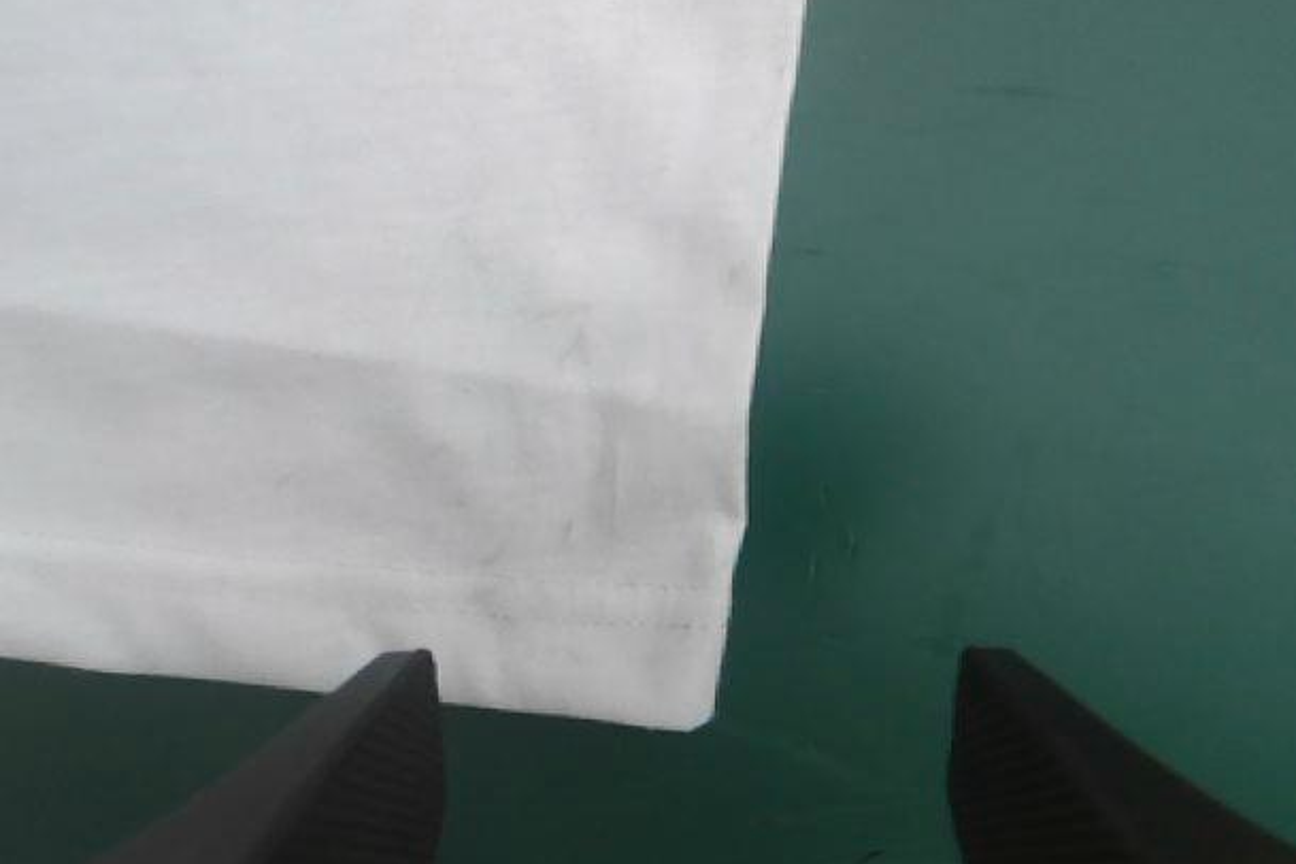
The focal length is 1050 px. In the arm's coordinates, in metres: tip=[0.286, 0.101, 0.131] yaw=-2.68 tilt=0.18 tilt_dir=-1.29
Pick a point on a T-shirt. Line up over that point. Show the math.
T-shirt: pixel (384, 307)
Going straight down, the gripper lands at: (676, 585)
Error right in the picture ≈ -0.046 m
Error up in the picture ≈ 0.045 m
Picture right, in the arm's axes = (cos(yaw), sin(yaw)) = (cos(-2.68), sin(-2.68)) = (-0.895, -0.445)
Picture up, in the arm's axes = (-sin(yaw), cos(yaw)) = (0.445, -0.895)
Move = error right × picture right + error up × picture up = -0.046 × (-0.895, -0.445) + 0.045 × (0.445, -0.895) = (0.061, -0.020) m
Goal = tip + move = (0.286, 0.101) + (0.061, -0.020) = (0.347, 0.081) m
Distance to move = √(0.061² + (-0.020)²) = 0.064 m
Already lined up (within 0.02 m)? 0.064 ≥ 0.02, so no
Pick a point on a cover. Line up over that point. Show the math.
Cover: pixel (426, 371)
Going straight down, the gripper lands at: (676, 585)
Error right in the picture ≈ -0.039 m
Error up in the picture ≈ 0.035 m
Picture right, in the arm's axes = (cos(yaw), sin(yaw)) = (cos(-2.68), sin(-2.68)) = (-0.895, -0.445)
Picture up, in the arm's axes = (-sin(yaw), cos(yaw)) = (0.445, -0.895)
Move = error right × picture right + error up × picture up = -0.039 × (-0.895, -0.445) + 0.035 × (0.445, -0.895) = (0.050, -0.014) m
Goal = tip + move = (0.286, 0.101) + (0.050, -0.014) = (0.336, 0.087) m
Distance to move = √(0.050² + (-0.014)²) = 0.052 m
Already lined up (within 0.02 m)? 0.052 ≥ 0.02, so no
